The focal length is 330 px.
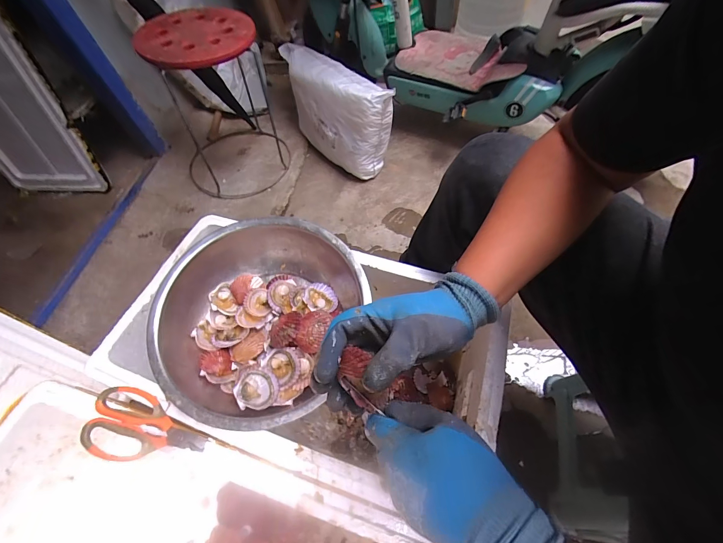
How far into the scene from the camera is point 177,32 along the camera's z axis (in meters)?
0.915

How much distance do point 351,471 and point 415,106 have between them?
4.008ft

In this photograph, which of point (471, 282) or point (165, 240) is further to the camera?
point (165, 240)

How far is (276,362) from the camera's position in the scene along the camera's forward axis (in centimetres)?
59.5

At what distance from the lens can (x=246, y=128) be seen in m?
1.375

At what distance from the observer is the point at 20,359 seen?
0.642m

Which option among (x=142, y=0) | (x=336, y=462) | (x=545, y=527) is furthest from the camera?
(x=142, y=0)

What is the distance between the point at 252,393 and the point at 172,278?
0.847ft

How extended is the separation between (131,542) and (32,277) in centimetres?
90.0

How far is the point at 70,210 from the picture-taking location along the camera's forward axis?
1.185m

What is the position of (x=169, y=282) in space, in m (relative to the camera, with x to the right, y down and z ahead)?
(-0.351, 0.021, 0.608)

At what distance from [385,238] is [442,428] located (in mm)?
819

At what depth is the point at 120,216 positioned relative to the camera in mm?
1073

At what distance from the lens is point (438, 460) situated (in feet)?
0.820

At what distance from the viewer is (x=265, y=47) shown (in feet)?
5.448

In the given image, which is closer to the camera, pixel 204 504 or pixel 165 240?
pixel 204 504

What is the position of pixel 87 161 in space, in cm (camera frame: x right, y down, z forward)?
(-94.0, -37.7, 113.8)

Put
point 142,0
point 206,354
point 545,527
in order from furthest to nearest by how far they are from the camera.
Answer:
point 142,0 → point 206,354 → point 545,527

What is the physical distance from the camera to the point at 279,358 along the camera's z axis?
0.597m

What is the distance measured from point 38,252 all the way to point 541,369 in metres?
1.524

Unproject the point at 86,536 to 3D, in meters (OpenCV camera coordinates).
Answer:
(-0.503, 0.484, 0.608)

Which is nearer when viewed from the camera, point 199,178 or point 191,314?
point 191,314

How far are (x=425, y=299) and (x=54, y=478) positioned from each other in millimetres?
748
